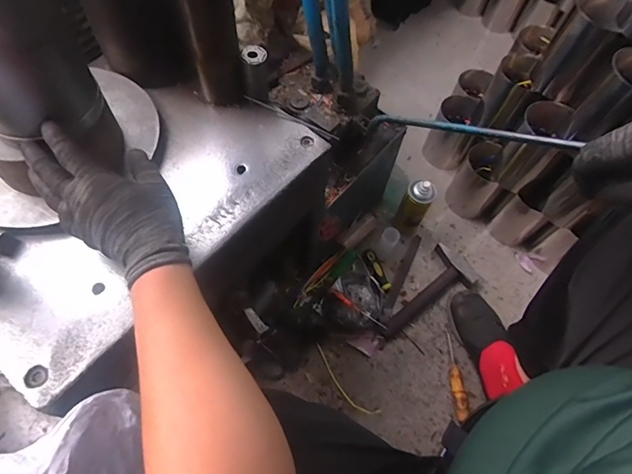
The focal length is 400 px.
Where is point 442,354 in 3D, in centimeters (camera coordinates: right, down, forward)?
(27.6, 25.6, 87.4)

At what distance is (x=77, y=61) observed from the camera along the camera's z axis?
16.99 inches

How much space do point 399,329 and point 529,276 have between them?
0.363m

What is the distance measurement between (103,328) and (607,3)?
101.2 centimetres

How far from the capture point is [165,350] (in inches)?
13.17

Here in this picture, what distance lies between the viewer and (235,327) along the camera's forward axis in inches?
32.70

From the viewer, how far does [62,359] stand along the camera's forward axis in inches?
16.23

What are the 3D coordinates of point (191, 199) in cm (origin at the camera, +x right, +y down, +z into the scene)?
(-15.9, -4.8, 51.3)

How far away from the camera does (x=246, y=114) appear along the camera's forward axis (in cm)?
58.8

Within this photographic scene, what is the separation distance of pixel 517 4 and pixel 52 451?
1.646m

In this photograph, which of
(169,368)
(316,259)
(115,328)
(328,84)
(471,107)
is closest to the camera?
(169,368)

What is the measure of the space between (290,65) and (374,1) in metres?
0.777

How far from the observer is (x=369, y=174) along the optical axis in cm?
95.2

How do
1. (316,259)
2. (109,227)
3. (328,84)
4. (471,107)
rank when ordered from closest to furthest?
(109,227) < (328,84) < (316,259) < (471,107)

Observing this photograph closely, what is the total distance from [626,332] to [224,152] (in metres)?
0.572

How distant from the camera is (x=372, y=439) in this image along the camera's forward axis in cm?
43.9

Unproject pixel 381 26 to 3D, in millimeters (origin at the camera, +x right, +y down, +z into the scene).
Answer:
(224, -722, 1376)

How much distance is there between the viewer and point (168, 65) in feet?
1.884

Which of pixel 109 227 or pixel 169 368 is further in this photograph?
pixel 109 227

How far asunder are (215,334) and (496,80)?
0.803 m

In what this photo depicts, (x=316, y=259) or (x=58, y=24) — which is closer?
(x=58, y=24)

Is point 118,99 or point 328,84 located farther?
point 328,84

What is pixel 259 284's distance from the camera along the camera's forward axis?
0.831 metres
